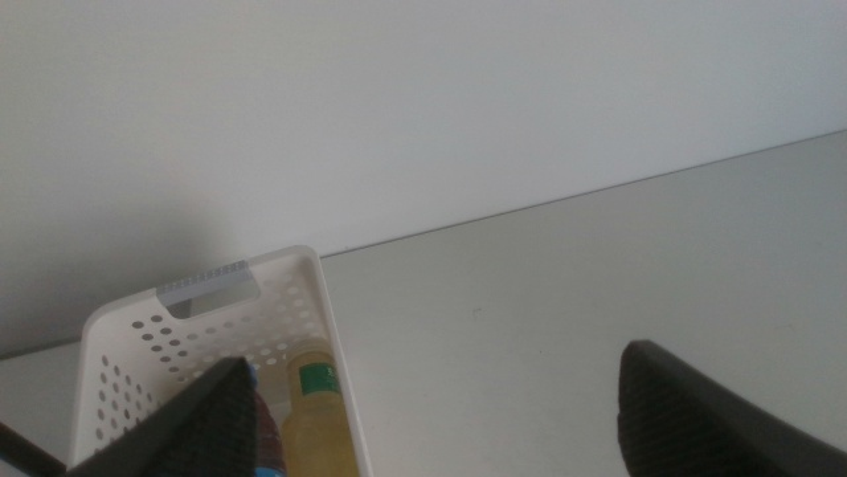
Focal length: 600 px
(1) Where along the depth axis is the yellow tea bottle seen at (318, 411), counting from the camera? Reply in plain English.
Solution: The distance from the camera to the yellow tea bottle seen at (318, 411) is 47.3cm.
(2) In which lateral direction, left or right, does the yellow tea bottle seen at (318, 411) sit relative to the gripper? Reply in plain English.
Solution: The yellow tea bottle seen at (318, 411) lies to the gripper's left.
